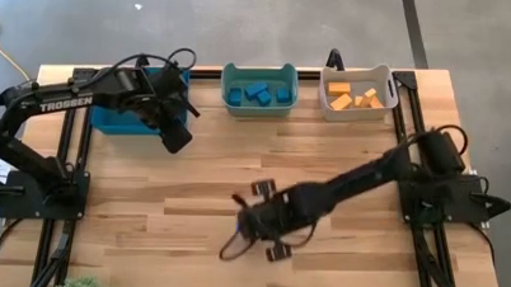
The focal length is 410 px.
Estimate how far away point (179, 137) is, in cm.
90.4
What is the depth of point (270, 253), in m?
0.883
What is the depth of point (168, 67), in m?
0.820
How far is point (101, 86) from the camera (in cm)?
75.5
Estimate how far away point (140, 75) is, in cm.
82.4
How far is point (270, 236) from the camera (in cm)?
90.4
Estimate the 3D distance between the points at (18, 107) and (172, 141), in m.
0.328
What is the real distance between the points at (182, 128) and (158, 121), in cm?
5.8
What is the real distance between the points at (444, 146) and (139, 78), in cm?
58.1
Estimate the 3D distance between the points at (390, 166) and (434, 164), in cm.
7.7
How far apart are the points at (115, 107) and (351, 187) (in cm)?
46.6
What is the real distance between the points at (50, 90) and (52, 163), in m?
0.253
